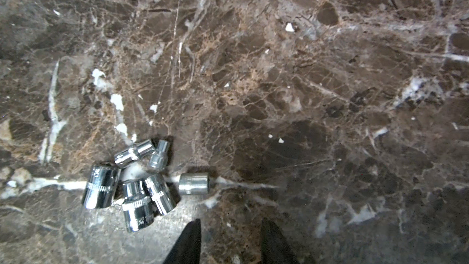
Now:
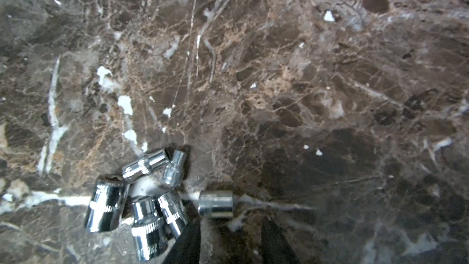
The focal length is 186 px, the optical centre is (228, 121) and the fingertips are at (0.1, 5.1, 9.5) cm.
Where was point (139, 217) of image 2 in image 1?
[128, 195]
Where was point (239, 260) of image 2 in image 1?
[214, 232]
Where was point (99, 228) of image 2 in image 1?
[94, 205]
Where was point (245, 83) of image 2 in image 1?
[220, 83]
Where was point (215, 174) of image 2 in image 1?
[195, 160]
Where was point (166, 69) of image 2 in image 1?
[153, 71]
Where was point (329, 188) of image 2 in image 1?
[289, 170]
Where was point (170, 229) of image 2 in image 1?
[155, 207]
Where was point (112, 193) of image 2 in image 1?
[106, 175]
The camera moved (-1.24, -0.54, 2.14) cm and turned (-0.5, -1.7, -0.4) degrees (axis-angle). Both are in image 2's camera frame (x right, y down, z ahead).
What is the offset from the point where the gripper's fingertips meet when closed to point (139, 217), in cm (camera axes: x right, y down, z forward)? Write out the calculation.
Match in image 1: (128, 195)
Lens distortion: small
With the camera's turn undone = (128, 195) rotated by (0.5, 1.7, 0.4) degrees = (135, 191)
Disparity in y = 191 - 217 = -26 px
Pixels from centre = 191 - 121 = 70 px
Depth = (focal length * move down - pixels from centre * move ahead) / disparity = (186 * (-0.54) - 70 * 2.14) / (-26) = (-100.44 - 149.8) / (-26) = -250.24 / (-26) = 9.6 cm
Right of the camera ~ -4.6 cm
Down from the camera ~ 4.6 cm
From the fingertips = (right, down, depth) - fingertips = (-4.6, 4.6, 9.6) - (0.1, 5.1, 9.5) = (-4.7, -0.5, 0.1) cm
Between the fingers? maybe
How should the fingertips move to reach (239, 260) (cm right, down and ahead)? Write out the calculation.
Match in image 1: (214, 232)
Lens distortion: small
With the camera's turn undone = (214, 232) rotated by (0.5, 1.7, 0.4) degrees = (219, 230)
Disparity in y = 230 - 260 = -30 px
Pixels from centre = 230 - 121 = 109 px
Depth = (focal length * move down - pixels from centre * move ahead) / disparity = (186 * (-0.54) - 109 * 2.14) / (-30) = (-100.44 - 233.26) / (-30) = -333.7 / (-30) = 11.1 cm
Right of the camera ~ 0.6 cm
Down from the camera ~ 7.7 cm
From the fingertips = (right, down, depth) - fingertips = (0.6, 7.7, 11.1) - (0.1, 5.1, 9.5) = (0.5, 2.6, 1.6) cm
Between the fingers? no
